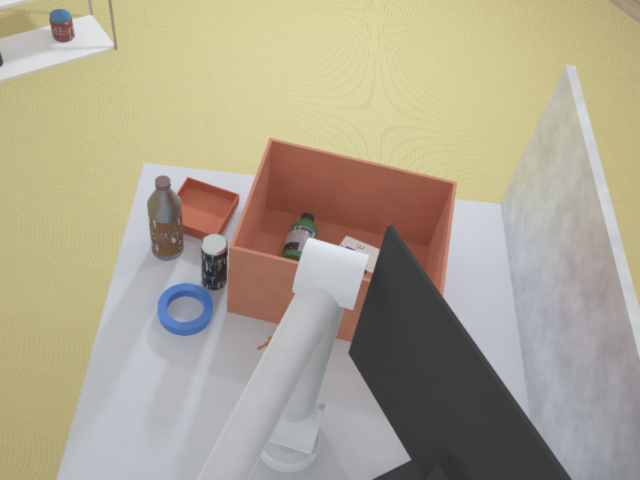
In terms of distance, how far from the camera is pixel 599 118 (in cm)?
305.0

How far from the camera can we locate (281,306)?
1443 millimetres

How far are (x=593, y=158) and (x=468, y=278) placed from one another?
0.433 metres

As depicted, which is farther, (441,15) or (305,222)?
(441,15)

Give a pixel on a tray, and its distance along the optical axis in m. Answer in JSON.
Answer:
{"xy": [205, 208], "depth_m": 1.657}

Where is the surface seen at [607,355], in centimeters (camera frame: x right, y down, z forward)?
(45.3, 18.2, 114.5)

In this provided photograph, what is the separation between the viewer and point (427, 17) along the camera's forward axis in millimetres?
3346

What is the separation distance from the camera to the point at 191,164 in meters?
2.618

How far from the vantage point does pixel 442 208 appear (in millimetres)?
1560

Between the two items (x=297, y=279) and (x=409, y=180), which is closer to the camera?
(x=297, y=279)

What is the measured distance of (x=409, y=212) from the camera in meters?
1.591

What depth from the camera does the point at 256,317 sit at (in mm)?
1494

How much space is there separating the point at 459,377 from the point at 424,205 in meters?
0.641

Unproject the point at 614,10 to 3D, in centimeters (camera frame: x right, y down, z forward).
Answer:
(144.7, -112.8, 357.0)

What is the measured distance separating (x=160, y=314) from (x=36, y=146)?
1.409 metres

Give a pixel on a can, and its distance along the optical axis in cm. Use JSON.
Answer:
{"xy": [214, 261], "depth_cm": 144.1}

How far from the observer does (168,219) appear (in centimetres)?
145.3

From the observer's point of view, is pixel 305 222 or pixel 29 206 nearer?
pixel 305 222

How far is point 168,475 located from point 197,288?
38.3 centimetres
